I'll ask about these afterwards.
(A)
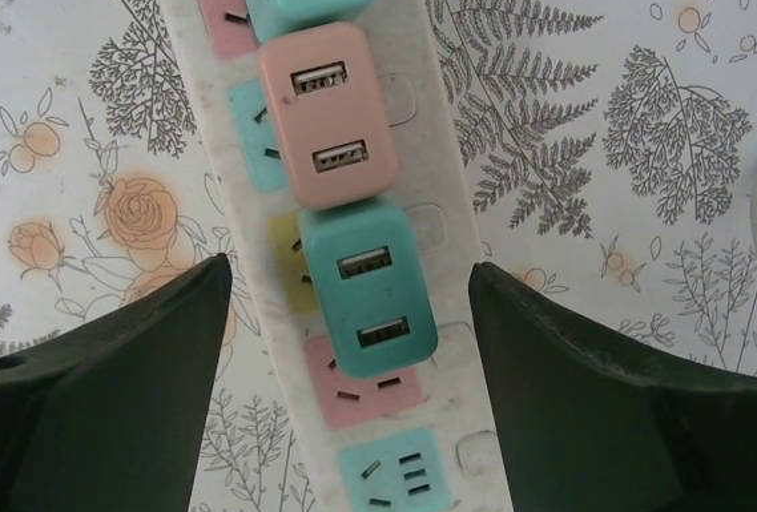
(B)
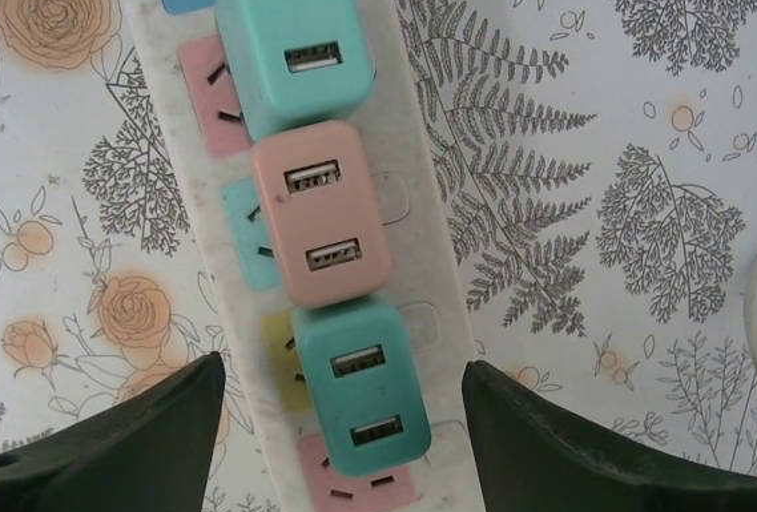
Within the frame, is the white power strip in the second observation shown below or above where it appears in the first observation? below
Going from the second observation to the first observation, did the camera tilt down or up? down
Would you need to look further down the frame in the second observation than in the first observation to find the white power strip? yes
